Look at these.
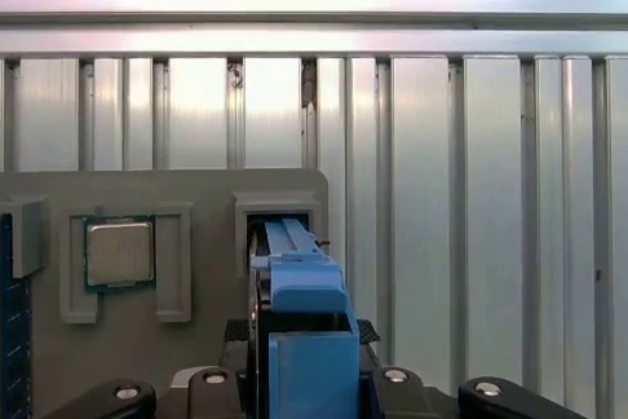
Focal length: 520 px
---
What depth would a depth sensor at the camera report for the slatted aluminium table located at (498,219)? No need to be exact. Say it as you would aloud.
eleven inches
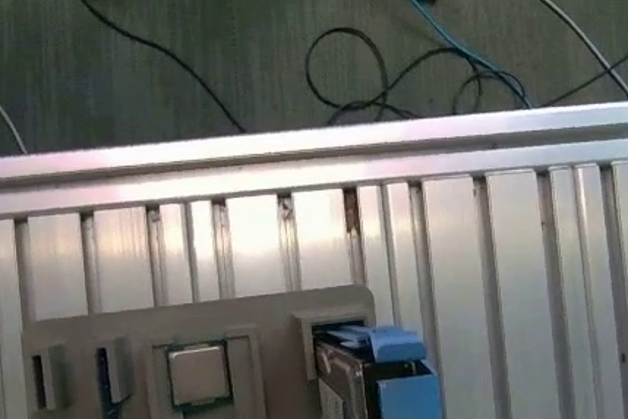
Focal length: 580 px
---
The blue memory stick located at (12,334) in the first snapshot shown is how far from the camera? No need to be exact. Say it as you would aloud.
ten inches
